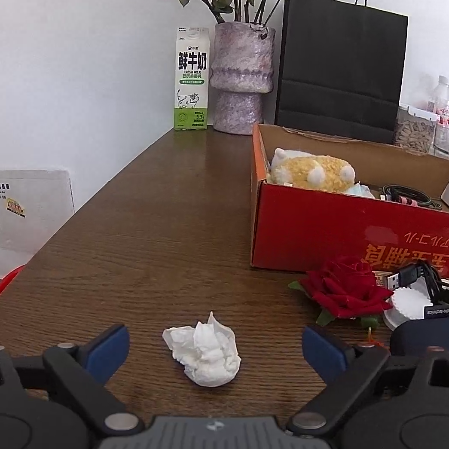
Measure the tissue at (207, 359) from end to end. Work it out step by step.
True span ~ 3.3 cm
Opposite edges: (195, 326), (218, 386)
Apparent span = sqrt((218 - 195)**2 + (386 - 326)**2) = 64 px
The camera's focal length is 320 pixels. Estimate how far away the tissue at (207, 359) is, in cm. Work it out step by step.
Distance = focal length * true span / apparent span = 320 * 3.3 / 64 = 16.5 cm
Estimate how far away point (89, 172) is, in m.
0.852
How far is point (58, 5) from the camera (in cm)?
59.2
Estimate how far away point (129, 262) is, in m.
0.252
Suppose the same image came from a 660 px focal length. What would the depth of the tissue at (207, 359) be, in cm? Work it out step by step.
Distance = focal length * true span / apparent span = 660 * 3.3 / 64 = 34.0 cm
